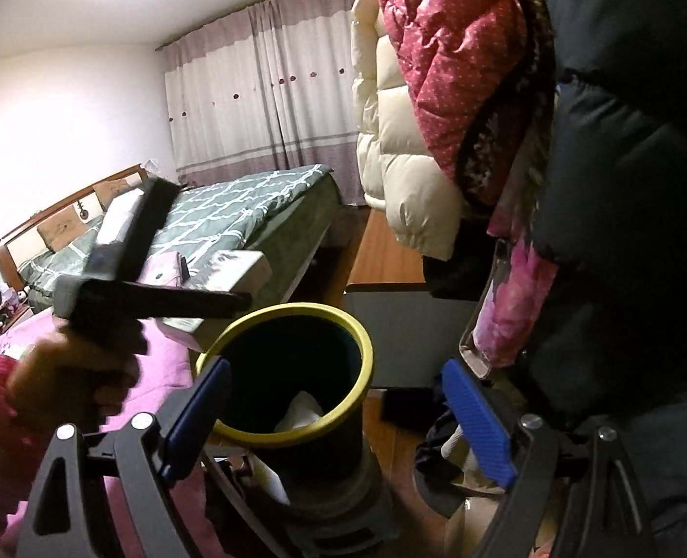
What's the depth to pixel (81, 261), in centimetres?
approx. 142.6 cm
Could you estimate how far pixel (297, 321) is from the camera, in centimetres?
approx. 45.0 cm
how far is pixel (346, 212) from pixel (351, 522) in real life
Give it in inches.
approx. 102.9 in
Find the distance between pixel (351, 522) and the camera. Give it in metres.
approx. 0.442 m
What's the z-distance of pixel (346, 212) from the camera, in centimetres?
approx. 280.7 cm
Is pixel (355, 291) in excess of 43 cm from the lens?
yep
